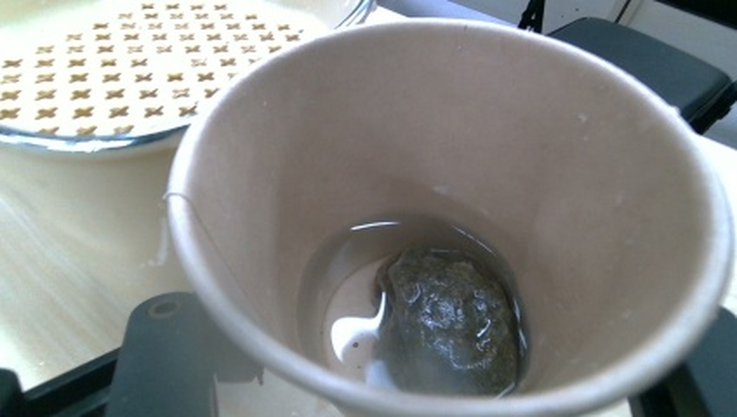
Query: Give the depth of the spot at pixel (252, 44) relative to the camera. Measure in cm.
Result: 15.9
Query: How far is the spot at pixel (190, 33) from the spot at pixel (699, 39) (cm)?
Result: 144.0
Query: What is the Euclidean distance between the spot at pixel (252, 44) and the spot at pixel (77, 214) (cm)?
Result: 15.6
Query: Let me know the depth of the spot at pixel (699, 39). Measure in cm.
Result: 108.1
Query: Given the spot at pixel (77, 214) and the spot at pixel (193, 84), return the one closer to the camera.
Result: spot at pixel (193, 84)
